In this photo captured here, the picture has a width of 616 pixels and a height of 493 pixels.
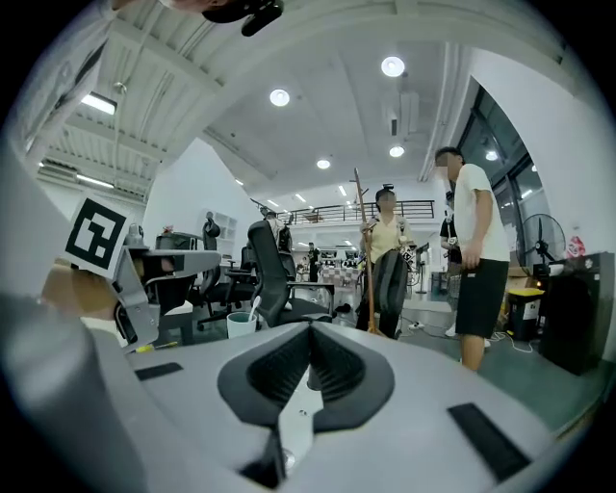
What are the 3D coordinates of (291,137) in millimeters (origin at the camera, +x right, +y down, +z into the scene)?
(-754, -4318, 4818)

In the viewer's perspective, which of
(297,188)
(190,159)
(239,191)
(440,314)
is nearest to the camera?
(440,314)

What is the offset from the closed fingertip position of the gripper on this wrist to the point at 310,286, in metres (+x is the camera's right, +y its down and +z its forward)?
(0.006, 0.171, 0.729)

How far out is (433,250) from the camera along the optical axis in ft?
15.599

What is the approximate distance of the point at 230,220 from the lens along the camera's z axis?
3546 mm

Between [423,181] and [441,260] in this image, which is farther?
[423,181]

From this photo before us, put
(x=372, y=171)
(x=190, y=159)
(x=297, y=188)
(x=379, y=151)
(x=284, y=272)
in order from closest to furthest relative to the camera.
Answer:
(x=284, y=272)
(x=190, y=159)
(x=379, y=151)
(x=372, y=171)
(x=297, y=188)

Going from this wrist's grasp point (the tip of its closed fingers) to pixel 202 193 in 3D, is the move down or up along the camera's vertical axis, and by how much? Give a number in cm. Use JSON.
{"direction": "up", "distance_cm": 132.2}

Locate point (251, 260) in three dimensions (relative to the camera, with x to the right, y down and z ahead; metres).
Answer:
(-0.979, 0.203, 2.312)

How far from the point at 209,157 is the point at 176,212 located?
1.637 meters

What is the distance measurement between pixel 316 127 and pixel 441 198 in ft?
17.478

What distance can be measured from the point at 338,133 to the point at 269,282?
589.4cm

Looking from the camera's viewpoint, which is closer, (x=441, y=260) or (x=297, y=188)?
(x=441, y=260)

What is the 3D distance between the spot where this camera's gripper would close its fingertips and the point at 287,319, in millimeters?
752

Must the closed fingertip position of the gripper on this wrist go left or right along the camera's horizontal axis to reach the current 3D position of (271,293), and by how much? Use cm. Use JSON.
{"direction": "left", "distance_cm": 24.2}

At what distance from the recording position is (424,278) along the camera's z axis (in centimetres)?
468.9

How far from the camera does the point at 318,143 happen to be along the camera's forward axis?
5.095 metres

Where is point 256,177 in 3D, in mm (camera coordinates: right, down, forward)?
(-2891, -3782, 7067)

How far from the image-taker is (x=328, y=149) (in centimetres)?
533.3

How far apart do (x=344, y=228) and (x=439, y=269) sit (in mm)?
4092

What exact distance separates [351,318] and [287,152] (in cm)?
652.3

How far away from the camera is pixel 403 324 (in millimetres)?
1764

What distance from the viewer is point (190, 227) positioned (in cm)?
257.2

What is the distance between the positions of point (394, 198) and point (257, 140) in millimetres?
6084

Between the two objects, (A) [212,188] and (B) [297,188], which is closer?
(A) [212,188]

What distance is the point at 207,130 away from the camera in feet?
12.656

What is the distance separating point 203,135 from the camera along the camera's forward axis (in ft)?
13.146
